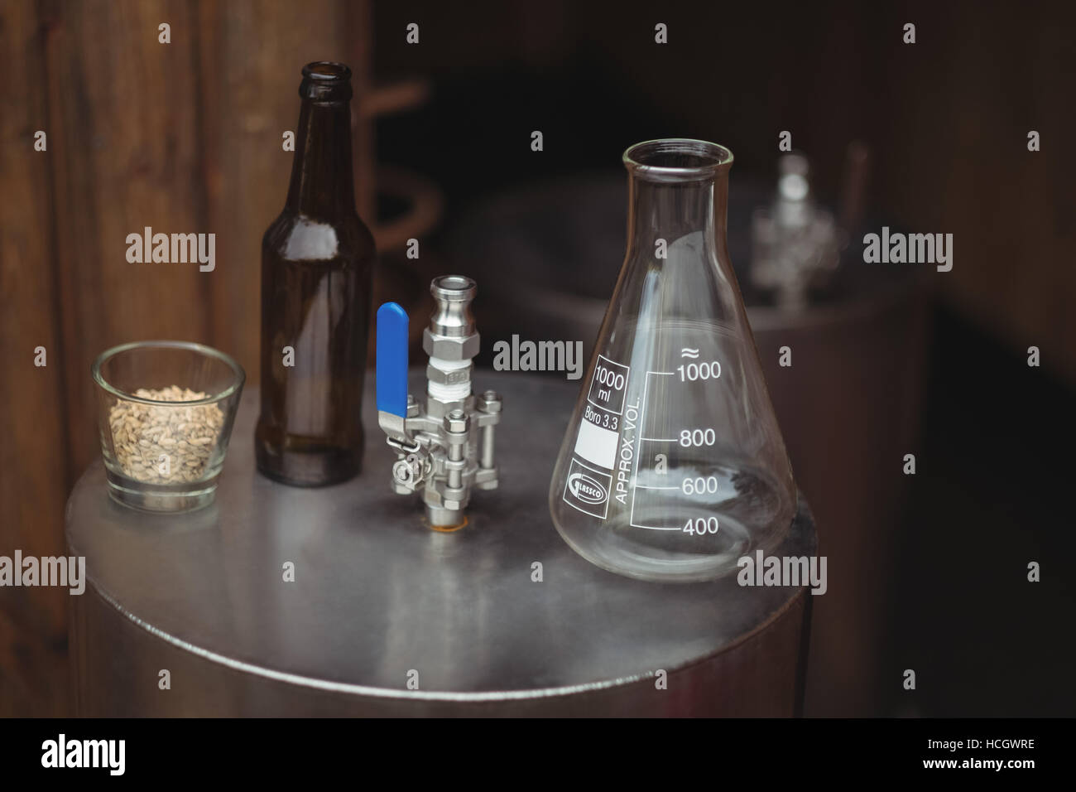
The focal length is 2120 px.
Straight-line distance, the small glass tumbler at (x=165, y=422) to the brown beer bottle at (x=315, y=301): 103 mm.
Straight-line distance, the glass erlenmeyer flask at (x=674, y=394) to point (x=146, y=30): 536 mm.
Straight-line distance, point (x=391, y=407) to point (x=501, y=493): 92 mm.
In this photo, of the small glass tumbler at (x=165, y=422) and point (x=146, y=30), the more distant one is point (x=146, y=30).
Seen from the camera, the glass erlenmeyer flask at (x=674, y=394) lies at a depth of 1079 mm.
